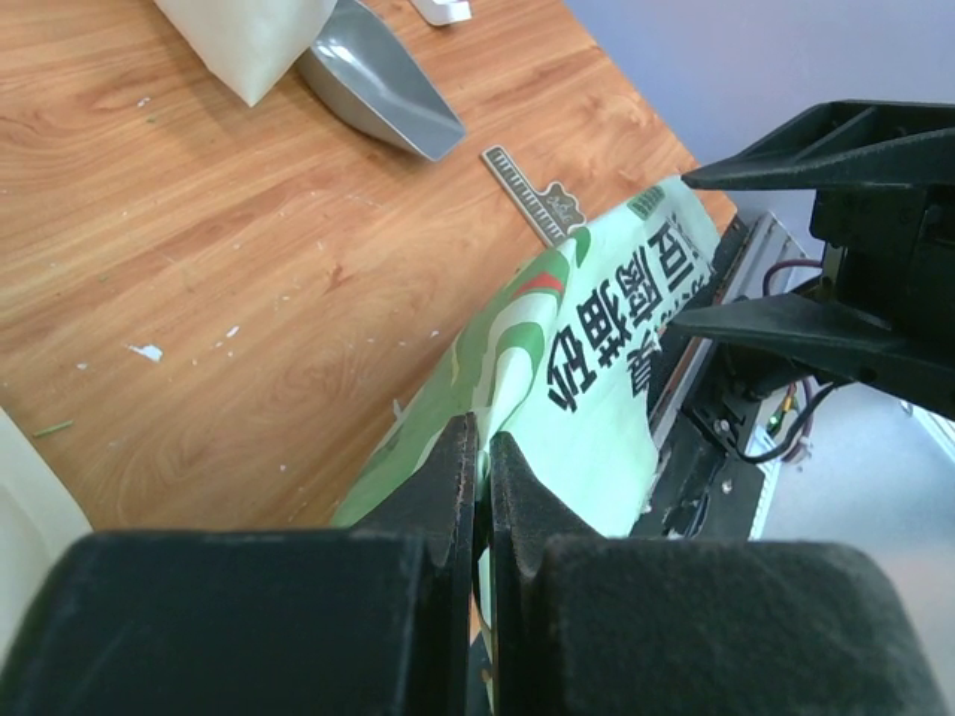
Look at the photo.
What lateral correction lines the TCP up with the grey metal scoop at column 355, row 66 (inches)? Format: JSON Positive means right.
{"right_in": -4.1}
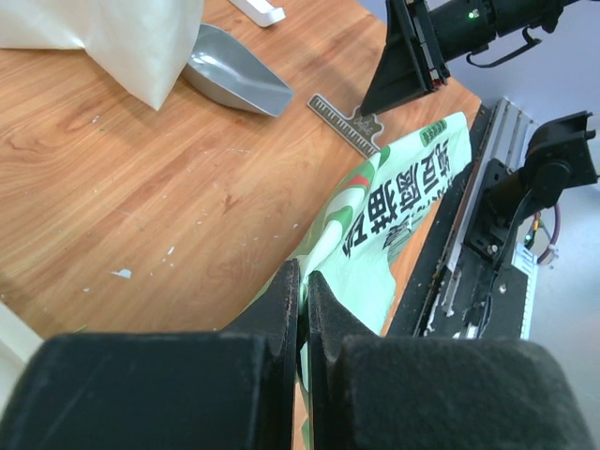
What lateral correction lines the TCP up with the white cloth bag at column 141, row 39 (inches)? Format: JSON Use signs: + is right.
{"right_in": -5.1}
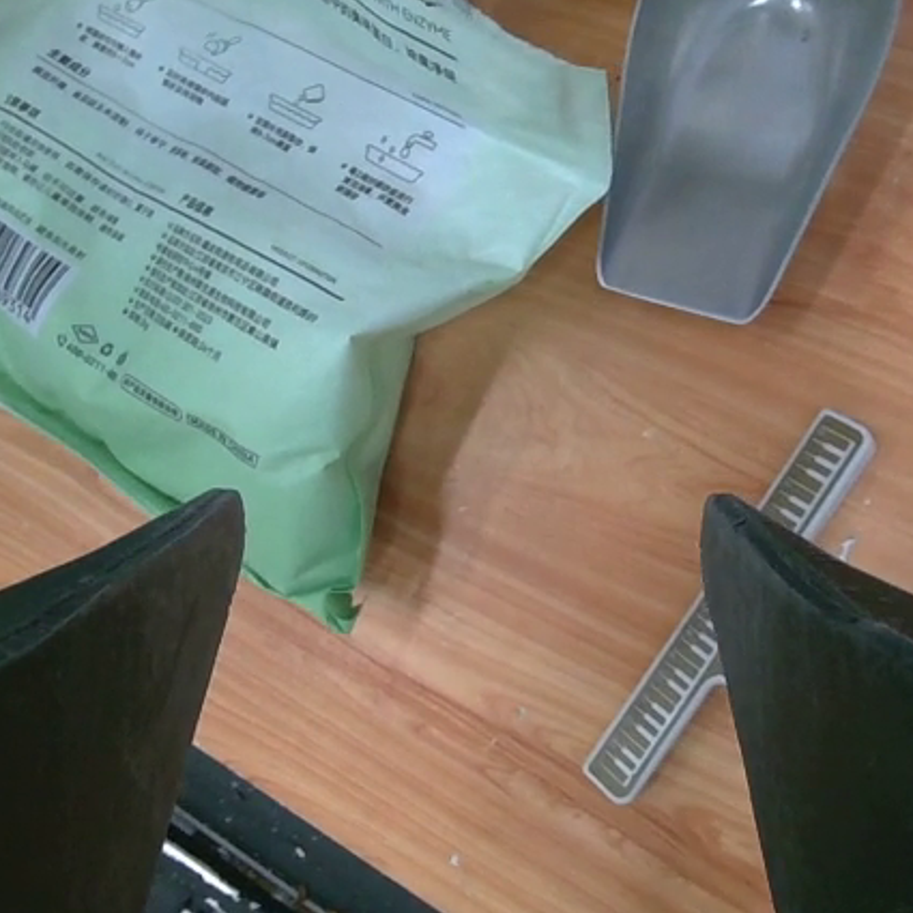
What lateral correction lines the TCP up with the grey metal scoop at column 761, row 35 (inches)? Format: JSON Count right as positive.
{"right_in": 3.8}
